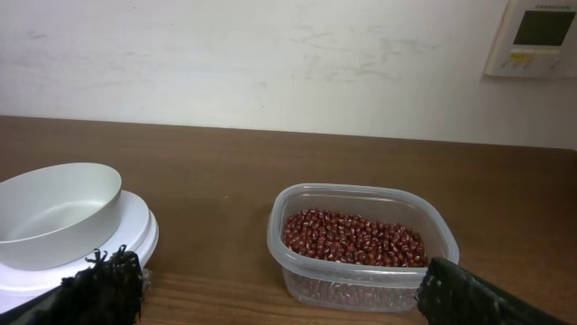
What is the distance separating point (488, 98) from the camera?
1.843ft

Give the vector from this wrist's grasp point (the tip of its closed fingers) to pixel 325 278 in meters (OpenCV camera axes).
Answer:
(0.030, 0.053, 0.127)

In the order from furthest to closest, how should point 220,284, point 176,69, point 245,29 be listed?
point 176,69 > point 245,29 > point 220,284

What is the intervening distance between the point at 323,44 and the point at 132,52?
0.38 metres

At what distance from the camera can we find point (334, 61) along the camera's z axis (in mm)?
555

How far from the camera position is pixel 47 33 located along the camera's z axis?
574 millimetres

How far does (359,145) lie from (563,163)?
37.4 cm

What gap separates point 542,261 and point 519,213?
9.3 centimetres

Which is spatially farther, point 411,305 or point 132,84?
point 132,84

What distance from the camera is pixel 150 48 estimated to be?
571 millimetres

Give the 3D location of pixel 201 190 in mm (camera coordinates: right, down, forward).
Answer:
(-124, 42, 429)

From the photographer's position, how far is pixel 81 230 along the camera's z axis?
0.797 ft

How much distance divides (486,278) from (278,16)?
498 millimetres

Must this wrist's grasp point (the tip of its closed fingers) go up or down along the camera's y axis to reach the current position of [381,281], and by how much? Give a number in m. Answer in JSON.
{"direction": "down", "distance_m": 0.054}

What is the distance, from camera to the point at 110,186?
1.016 feet

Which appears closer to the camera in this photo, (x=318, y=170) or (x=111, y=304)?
(x=111, y=304)

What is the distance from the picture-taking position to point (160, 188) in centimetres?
43.3

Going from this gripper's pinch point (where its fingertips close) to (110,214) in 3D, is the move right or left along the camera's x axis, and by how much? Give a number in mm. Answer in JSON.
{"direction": "left", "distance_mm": 164}

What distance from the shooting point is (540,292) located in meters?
0.29

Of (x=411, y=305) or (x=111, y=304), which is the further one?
(x=411, y=305)

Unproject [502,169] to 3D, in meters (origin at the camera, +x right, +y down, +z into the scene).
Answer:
(0.385, 0.013, 0.515)

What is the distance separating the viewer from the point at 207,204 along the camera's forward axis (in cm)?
40.2

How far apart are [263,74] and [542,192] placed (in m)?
0.51

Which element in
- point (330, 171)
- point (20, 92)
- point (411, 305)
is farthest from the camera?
point (20, 92)

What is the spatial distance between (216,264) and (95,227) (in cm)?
12.1

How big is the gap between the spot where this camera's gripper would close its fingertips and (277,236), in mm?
155

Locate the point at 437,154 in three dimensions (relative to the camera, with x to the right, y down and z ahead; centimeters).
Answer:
(28.8, -1.4, 55.3)
